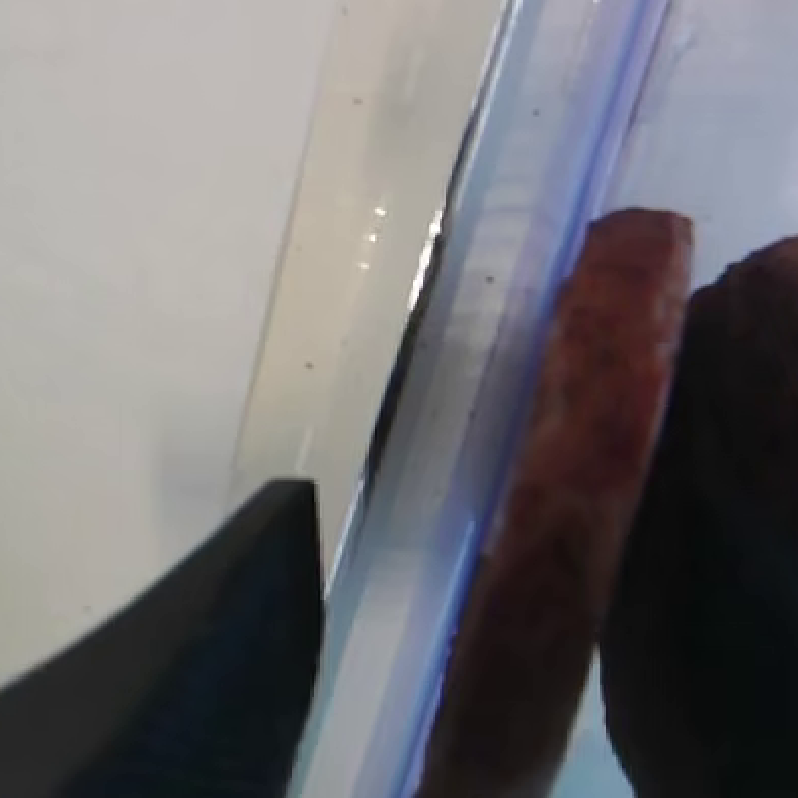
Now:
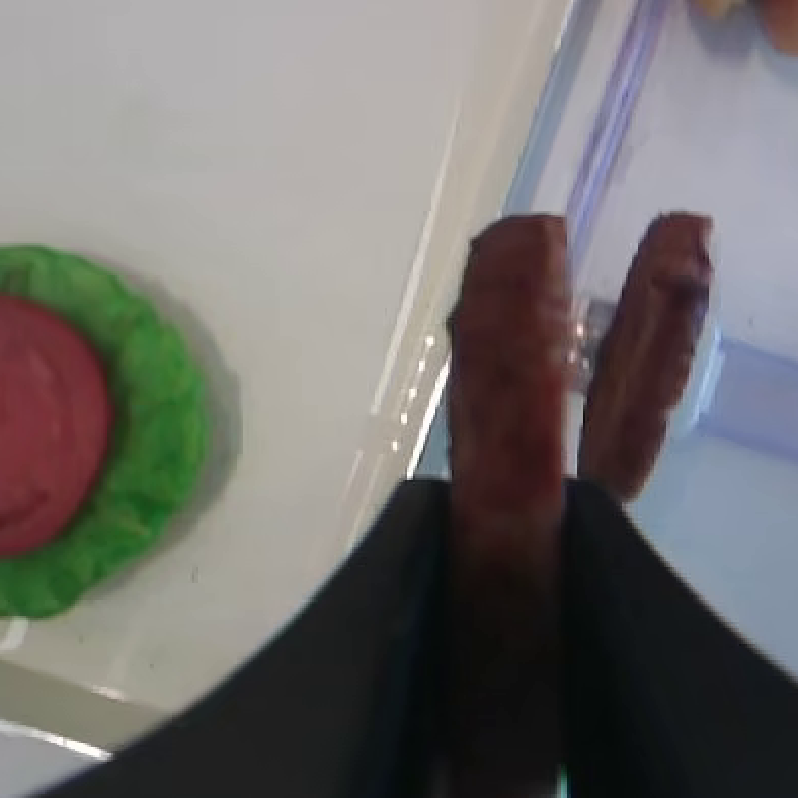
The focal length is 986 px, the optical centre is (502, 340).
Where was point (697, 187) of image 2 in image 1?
[791, 126]
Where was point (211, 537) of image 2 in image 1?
out of view
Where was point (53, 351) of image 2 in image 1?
out of view
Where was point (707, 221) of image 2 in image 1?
out of view
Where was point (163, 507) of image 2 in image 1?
out of view
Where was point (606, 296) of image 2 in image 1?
hidden
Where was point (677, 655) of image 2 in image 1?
on the gripper
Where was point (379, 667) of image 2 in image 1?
on the gripper
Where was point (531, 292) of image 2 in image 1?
moved
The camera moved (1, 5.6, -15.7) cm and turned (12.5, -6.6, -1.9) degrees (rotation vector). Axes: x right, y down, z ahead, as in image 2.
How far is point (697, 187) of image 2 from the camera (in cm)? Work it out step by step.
Match in image 1: (791, 126)
Lens distortion: small
With the camera's turn undone = (791, 126) rotated by (-12.5, 6.6, 1.9) degrees = (915, 352)
Parallax in x = 915 − 697 = 218 px
Pixels from centre = 915 − 502 = 413 px
Depth = (focal length × move right − pixels from centre × move ahead) ÷ parallax = (986 × 1 − 413 × (-15.7)) ÷ 218 = (986 − (-6484.1)) ÷ 218 = 7470.1 ÷ 218 = 34.3 cm
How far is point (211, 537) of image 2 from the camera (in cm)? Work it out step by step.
Match in image 1: out of view, so can't triangulate
Depth by eye ≈ 33.7 cm
